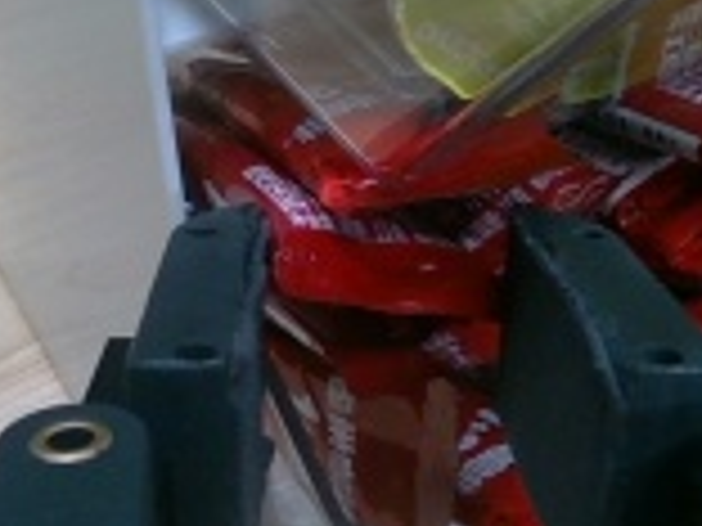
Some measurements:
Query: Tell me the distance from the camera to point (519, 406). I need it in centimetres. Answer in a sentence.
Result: It's roughly 9.6 centimetres from the lens.
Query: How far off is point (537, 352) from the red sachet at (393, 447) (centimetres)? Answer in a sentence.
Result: It comes to 1.8 centimetres.
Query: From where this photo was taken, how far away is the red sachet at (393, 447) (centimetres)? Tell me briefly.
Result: Maybe 9.9 centimetres.
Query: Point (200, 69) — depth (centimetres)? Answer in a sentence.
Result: It's 11.5 centimetres away.
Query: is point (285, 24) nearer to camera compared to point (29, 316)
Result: yes
